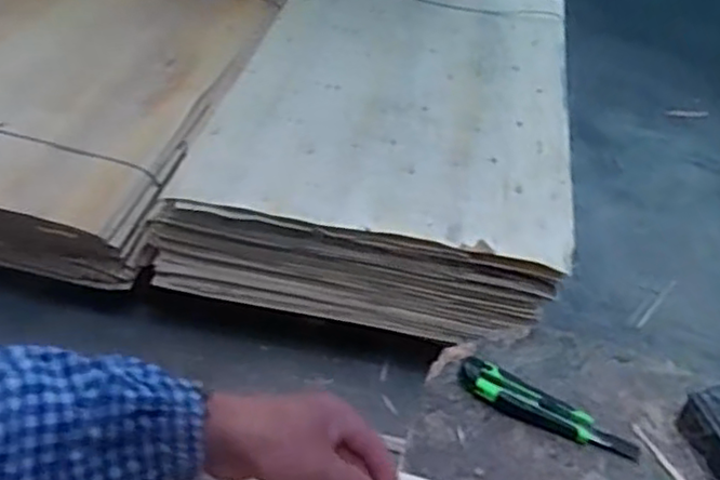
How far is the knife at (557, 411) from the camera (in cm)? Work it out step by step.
Opposite edges: (459, 366), (638, 462)
True size across the line of sight ≈ 20.7 cm
Size in pixels = √((638 − 459)² + (462 − 366)²) = 203 px
Focal length ≈ 700 px
Depth = focal length × true size / size in pixels = 700 × 20.7 / 203 = 71.4 cm
